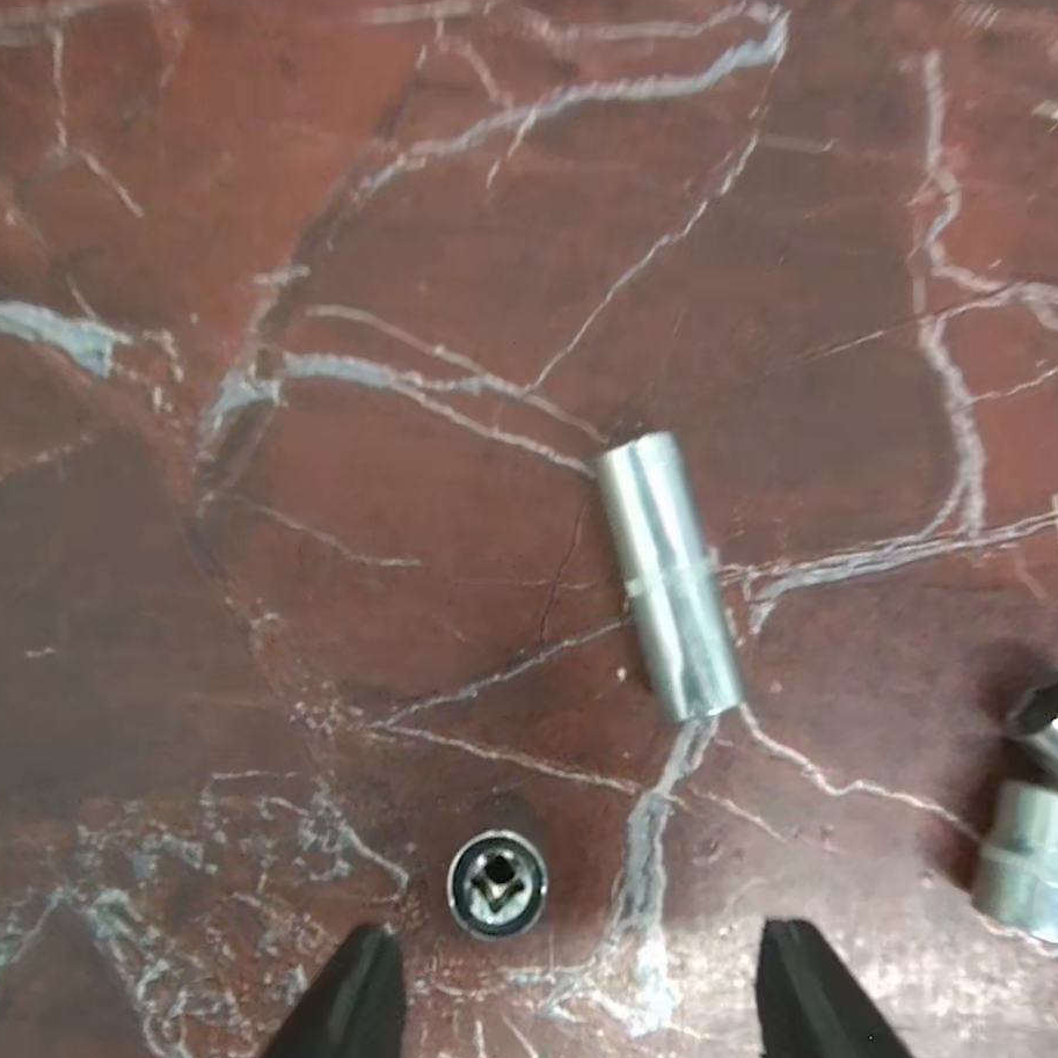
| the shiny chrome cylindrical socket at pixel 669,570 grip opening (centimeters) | 1.6 |
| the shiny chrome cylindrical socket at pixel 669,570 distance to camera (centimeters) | 13.9 |
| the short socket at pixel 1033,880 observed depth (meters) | 0.137 |
